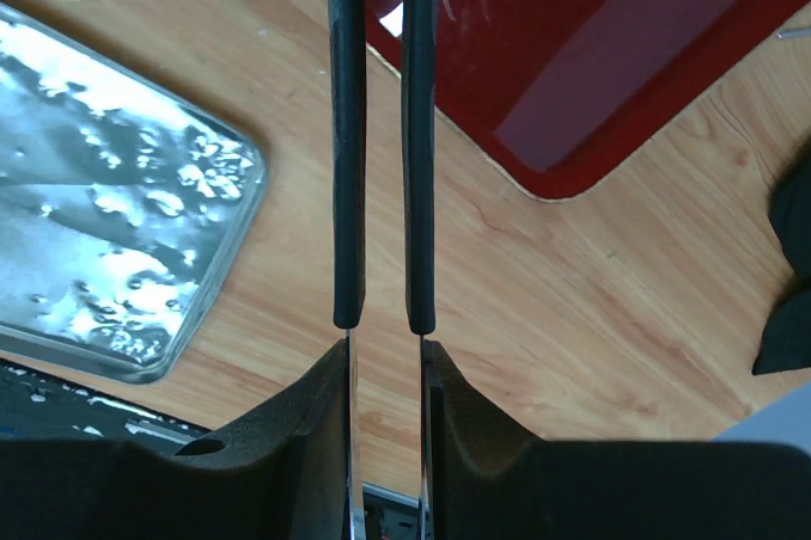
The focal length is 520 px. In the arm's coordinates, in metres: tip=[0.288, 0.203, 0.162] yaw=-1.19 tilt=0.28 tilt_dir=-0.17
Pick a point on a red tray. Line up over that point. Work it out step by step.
Red tray: pixel (567, 77)
Where the gripper would land: (357, 162)
Error right in the image ≈ 0.104 m
Error up in the image ≈ 0.039 m
Image right, in the arm's axes = (cos(yaw), sin(yaw)) = (cos(-1.19), sin(-1.19)) = (0.372, -0.928)
Image up, in the arm's axes = (-sin(yaw), cos(yaw)) = (0.928, 0.372)
Move = error right · image right + error up · image up = 0.104 · (0.372, -0.928) + 0.039 · (0.928, 0.372) = (0.075, -0.082) m
Target = tip + move = (0.288, 0.203) + (0.075, -0.082) = (0.363, 0.121) m
Length of the move = √(0.075² + (-0.082)²) = 0.111 m
Already lined up (within 0.02 m)? 0.111 ≥ 0.02, so no
